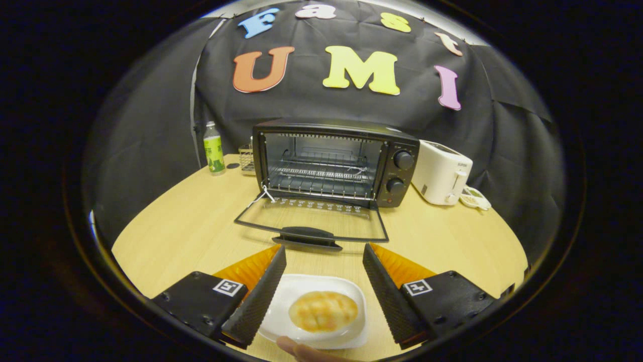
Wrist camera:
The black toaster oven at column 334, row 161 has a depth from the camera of 511 millimeters.
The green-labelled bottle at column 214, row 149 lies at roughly 423 millimeters from the camera.
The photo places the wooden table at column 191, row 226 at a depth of 259 millimeters.
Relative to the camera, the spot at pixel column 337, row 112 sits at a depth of 613 millimeters.
